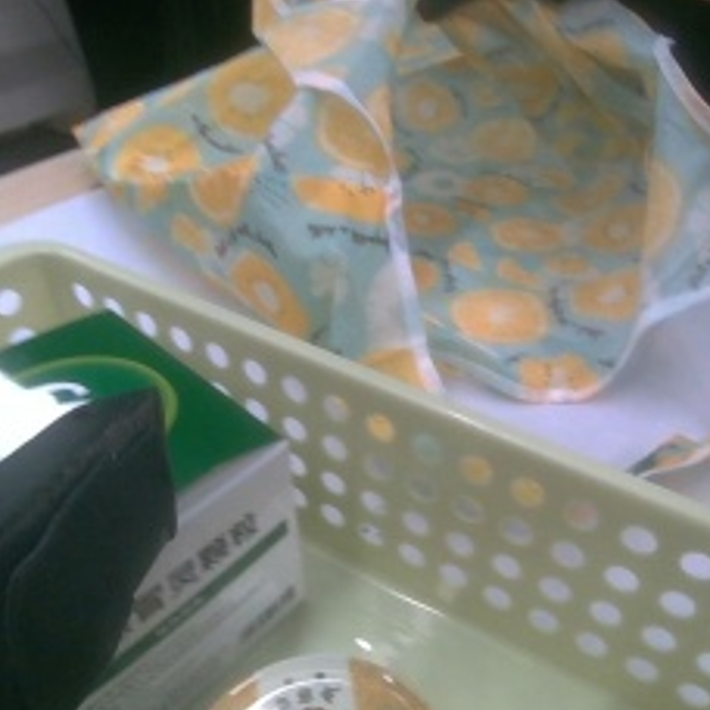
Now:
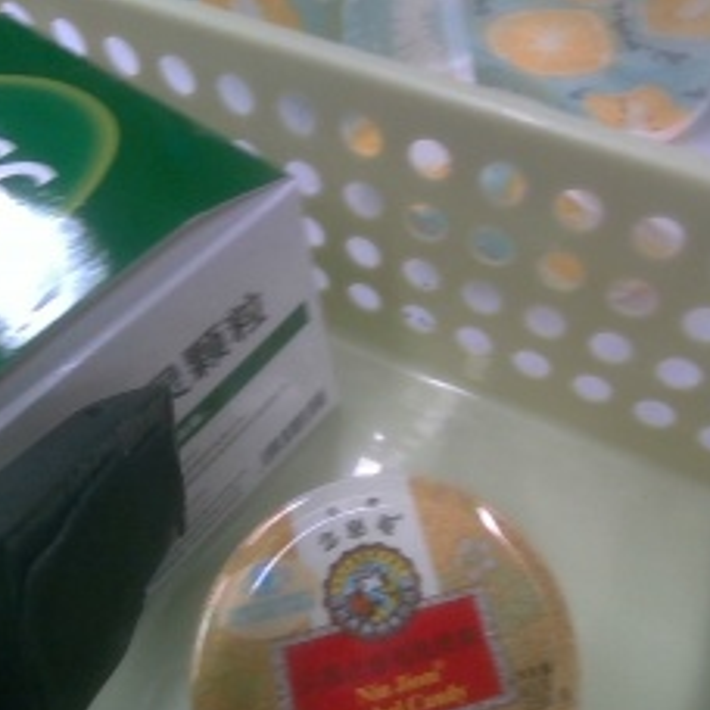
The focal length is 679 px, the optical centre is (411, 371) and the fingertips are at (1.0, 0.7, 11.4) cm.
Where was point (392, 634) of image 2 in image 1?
out of view
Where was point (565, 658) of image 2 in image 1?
out of view
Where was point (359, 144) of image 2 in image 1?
[334, 412]
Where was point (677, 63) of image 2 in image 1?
[595, 338]
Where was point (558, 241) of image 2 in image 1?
[466, 489]
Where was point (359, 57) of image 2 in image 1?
[336, 360]
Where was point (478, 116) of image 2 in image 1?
[411, 405]
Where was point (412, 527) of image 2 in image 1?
[347, 698]
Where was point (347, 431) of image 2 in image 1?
[308, 620]
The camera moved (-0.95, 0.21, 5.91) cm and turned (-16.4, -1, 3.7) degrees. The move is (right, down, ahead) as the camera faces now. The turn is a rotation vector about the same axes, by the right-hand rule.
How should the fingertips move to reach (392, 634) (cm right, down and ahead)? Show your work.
Same point in image 1: out of view, so can't triangulate
Depth ≈ 12.2 cm
Right of the camera = (x - centre x) · depth / focal length = (392 - 411) · 12.2 / 679 = -0.3 cm
Down from the camera = (y - centre y) · depth / focal length = (634 - 371) · 12.2 / 679 = 4.7 cm
From the fingertips = (right, down, depth) - fingertips = (-0.3, 4.7, 12.2) - (1.0, 0.7, 11.4) = (-1.3, 4.0, 0.8) cm
Would closing now pinch that exact spot? no
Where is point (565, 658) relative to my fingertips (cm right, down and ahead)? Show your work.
Same point in image 1: out of view, so can't triangulate
Depth ≈ 12.1 cm
Right of the camera = (x - centre x) · depth / focal length = (565 - 411) · 12.1 / 679 = 2.7 cm
Down from the camera = (y - centre y) · depth / focal length = (658 - 371) · 12.1 / 679 = 5.1 cm
From the fingertips = (right, down, depth) - fingertips = (2.7, 5.1, 12.1) - (1.0, 0.7, 11.4) = (1.7, 4.4, 0.7) cm
Would closing now pinch that exact spot? no
